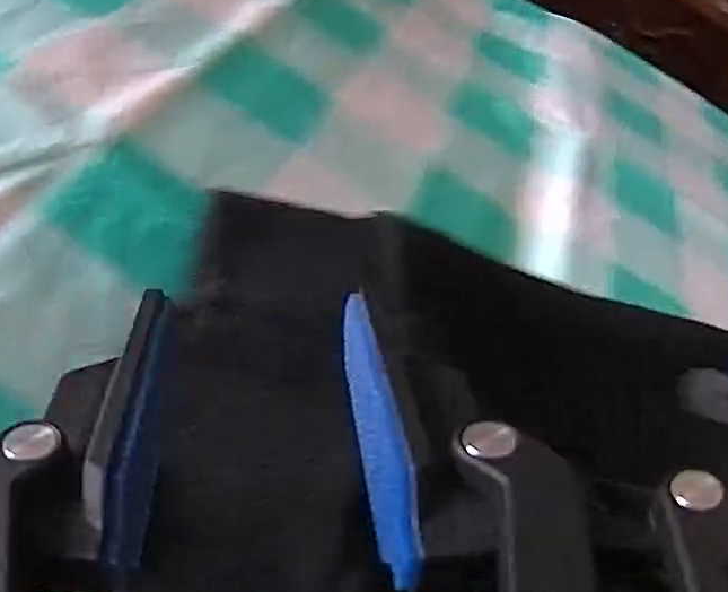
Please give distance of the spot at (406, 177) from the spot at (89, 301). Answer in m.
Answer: about 0.171 m
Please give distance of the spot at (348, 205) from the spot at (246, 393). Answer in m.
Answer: about 0.132 m
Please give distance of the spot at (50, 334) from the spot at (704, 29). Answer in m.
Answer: about 1.194 m
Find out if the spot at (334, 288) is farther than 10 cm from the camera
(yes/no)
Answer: yes
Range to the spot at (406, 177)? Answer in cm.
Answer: about 32.8 cm
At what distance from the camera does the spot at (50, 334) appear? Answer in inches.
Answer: about 7.5 in
